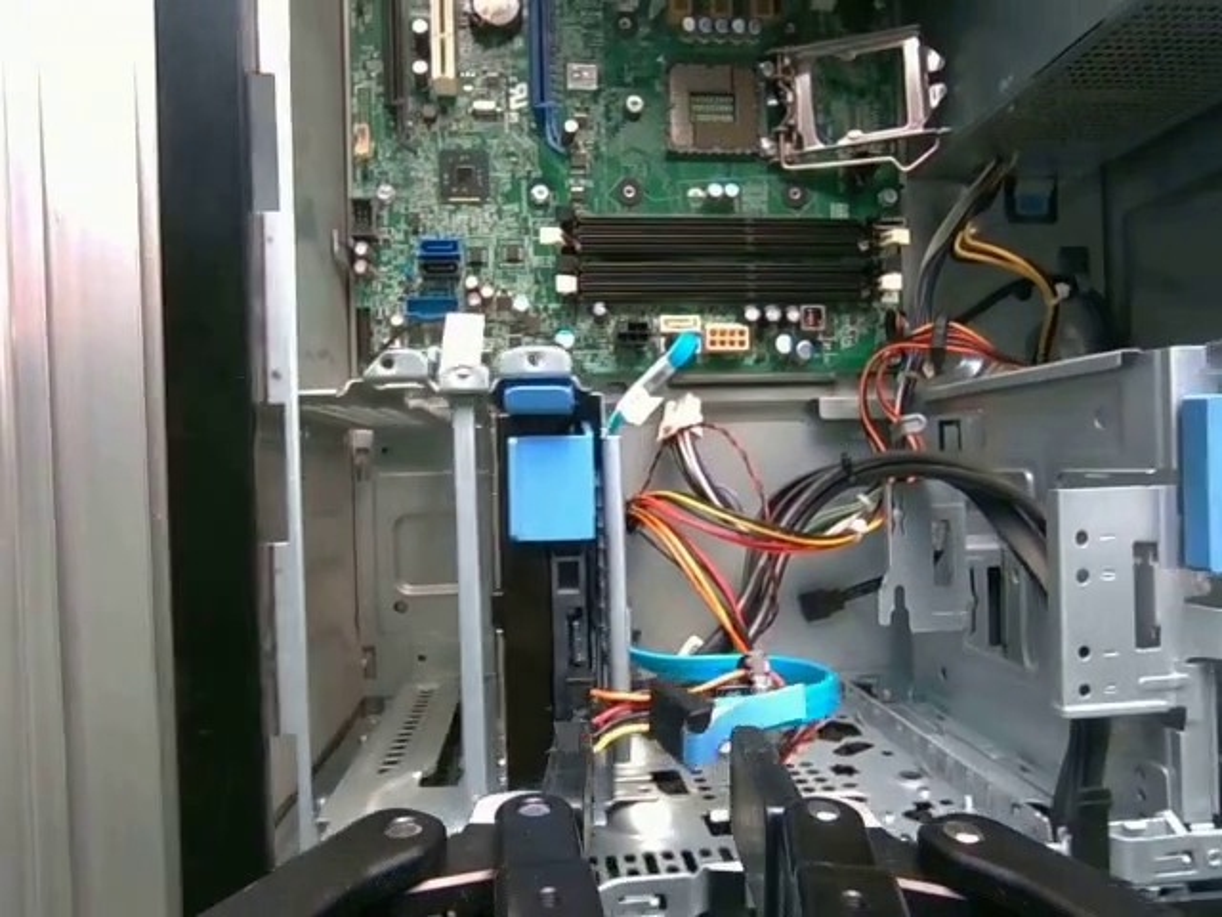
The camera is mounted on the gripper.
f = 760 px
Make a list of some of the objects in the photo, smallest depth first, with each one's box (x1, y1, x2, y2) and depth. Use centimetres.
1. blue cable strap: [630, 648, 840, 768], 17.5 cm
2. blue plastic latch: [502, 382, 577, 416], 18.1 cm
3. blue plastic latch: [506, 432, 596, 543], 18.8 cm
4. wire bundle: [590, 669, 748, 753], 19.0 cm
5. wire bundle: [628, 424, 880, 651], 27.6 cm
6. wire bundle: [857, 323, 1020, 453], 30.5 cm
7. wire bundle: [909, 159, 1060, 363], 32.5 cm
8. wire bundle: [703, 451, 1048, 651], 32.7 cm
9. green motherboard: [348, 0, 901, 378], 32.8 cm
10. metal CPU socket bracket: [764, 27, 945, 172], 33.0 cm
11. wire bundle: [955, 275, 1127, 353], 35.2 cm

